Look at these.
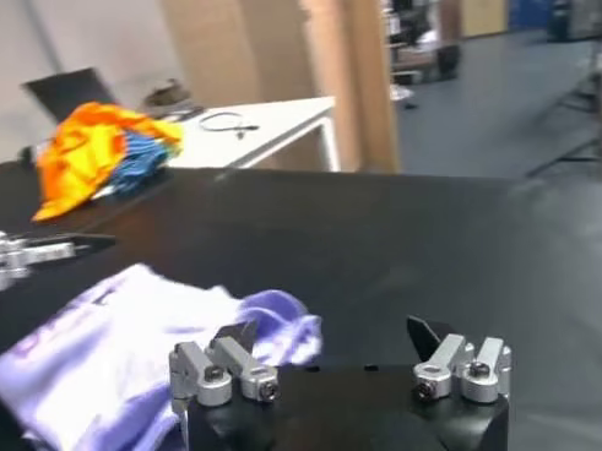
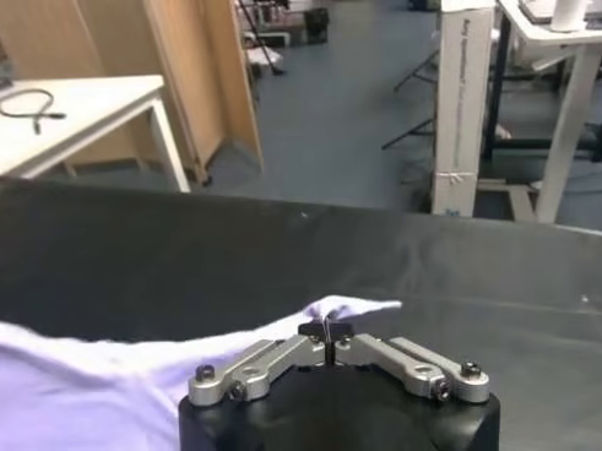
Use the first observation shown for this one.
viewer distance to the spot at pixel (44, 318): 51 centimetres.
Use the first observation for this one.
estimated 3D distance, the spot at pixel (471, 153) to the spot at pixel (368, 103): 87 centimetres.
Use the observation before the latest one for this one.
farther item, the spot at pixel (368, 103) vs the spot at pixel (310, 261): The spot at pixel (368, 103).
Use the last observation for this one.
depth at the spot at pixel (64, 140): 92 centimetres.
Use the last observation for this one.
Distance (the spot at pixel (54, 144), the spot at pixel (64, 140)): 3 centimetres.
